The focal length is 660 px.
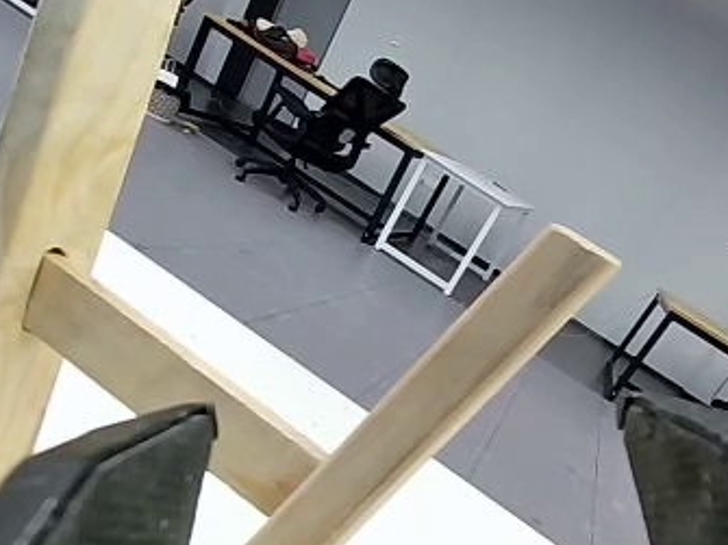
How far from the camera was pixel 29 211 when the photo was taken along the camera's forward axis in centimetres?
20.6

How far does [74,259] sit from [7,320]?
0.027m

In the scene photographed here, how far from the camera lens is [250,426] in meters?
0.190

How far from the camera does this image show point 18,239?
207 millimetres

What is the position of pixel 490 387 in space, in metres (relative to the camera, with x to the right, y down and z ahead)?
(0.030, 0.028, 0.155)

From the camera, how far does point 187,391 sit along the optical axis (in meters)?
0.199

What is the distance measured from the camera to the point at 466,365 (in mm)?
155

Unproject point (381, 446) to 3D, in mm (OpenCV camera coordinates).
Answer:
(4, 45, 165)

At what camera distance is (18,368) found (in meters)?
0.223

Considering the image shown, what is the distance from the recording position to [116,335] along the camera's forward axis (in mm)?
206

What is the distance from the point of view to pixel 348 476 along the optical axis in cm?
16.9

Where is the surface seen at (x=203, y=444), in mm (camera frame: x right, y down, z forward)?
(-23, 25, 97)

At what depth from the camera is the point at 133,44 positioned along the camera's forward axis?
213mm
